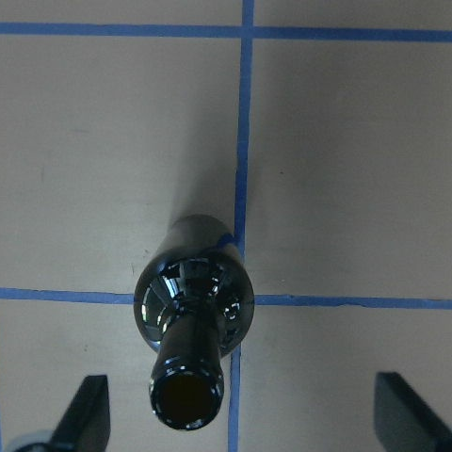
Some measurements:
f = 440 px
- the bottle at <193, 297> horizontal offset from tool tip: Left by 1.9cm
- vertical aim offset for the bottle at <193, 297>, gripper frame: Up by 1.3cm
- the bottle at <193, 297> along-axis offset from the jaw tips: 7.3cm
